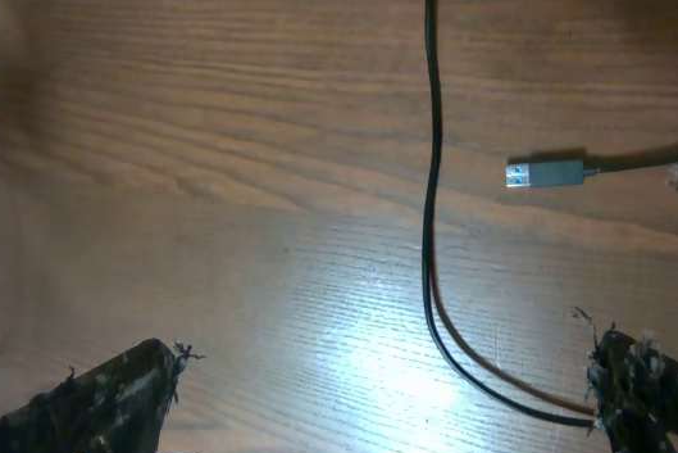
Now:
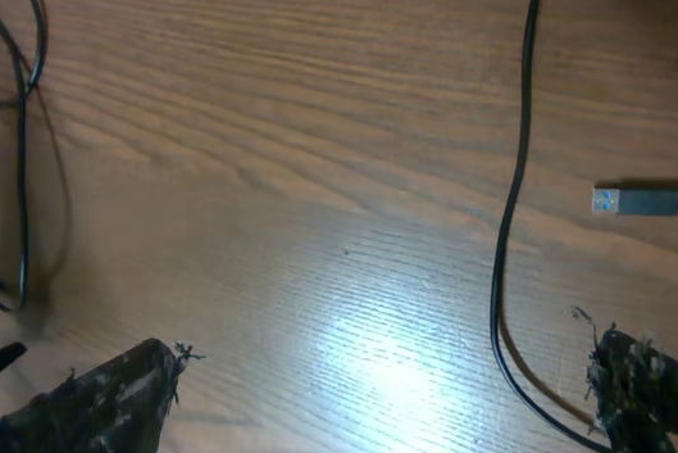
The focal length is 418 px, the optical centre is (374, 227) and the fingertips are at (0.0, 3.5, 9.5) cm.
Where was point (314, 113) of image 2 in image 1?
[241, 118]
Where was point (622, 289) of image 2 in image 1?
[544, 259]
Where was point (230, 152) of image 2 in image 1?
[167, 163]
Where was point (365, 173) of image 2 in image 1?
[295, 171]
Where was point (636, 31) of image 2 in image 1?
[528, 9]
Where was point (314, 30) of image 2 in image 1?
[232, 36]
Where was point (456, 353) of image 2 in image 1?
[400, 337]
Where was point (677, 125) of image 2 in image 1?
[576, 95]
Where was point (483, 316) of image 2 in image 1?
[420, 298]
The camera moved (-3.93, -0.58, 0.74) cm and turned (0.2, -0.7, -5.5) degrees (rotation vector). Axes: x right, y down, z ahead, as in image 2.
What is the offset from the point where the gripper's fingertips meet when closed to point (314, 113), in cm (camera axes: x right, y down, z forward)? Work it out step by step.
In image 1: (241, 118)
Lens distortion: small
Without the rotation = (241, 118) rotated by (-0.2, 0.7, 5.5) degrees = (258, 108)
Disparity in x = 258 - 314 = -56 px
Pixels from centre = 258 - 374 = -116 px
Depth = (focal length * move right - pixels from centre * move ahead) / disparity = (418 * (-3.93) - (-116) * 0.74) / (-56) = (-1642.74 - (-85.84)) / (-56) = -1556.9 / (-56) = 27.8 cm
Right of the camera = (x - centre x) * depth / focal length = (314 - 374) * 27.8 / 418 = -4.0 cm
Down from the camera = (y - centre y) * depth / focal length = (113 - 227) * 27.8 / 418 = -7.6 cm
From the fingertips = (right, down, depth) - fingertips = (-4.0, -7.6, 27.8) - (0.0, 3.5, 9.5) = (-4.0, -11.1, 18.3) cm
Between the fingers? no
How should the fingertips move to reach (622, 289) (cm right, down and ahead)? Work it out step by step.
In image 1: (544, 259)
Lens distortion: small
Without the rotation = (544, 259) rotated by (-0.2, 0.7, 5.5) degrees = (546, 277)
Disparity in x = 546 - 622 = -76 px
Pixels from centre = 546 - 374 = 172 px
Depth = (focal length * move right - pixels from centre * move ahead) / disparity = (418 * (-3.93) - 172 * 0.74) / (-76) = (-1642.74 - 127.28) / (-76) = -1770.02 / (-76) = 23.3 cm
Right of the camera ≈ 14.0 cm
Down from the camera ≈ 3.5 cm
From the fingertips = (right, down, depth) - fingertips = (14.0, 3.5, 23.3) - (0.0, 3.5, 9.5) = (14.0, 0.0, 13.8) cm
Between the fingers? no
